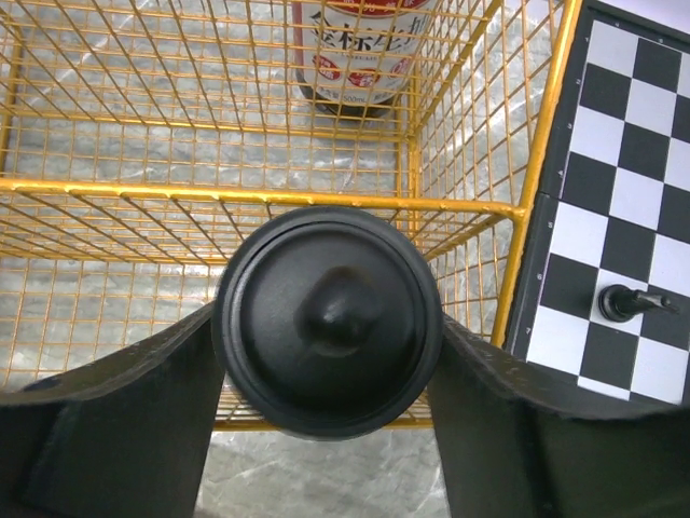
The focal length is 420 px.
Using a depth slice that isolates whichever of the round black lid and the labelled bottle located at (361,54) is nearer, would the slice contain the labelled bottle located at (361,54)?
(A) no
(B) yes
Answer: (A) no
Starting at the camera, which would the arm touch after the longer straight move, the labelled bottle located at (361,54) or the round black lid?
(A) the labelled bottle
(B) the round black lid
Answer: (A) the labelled bottle
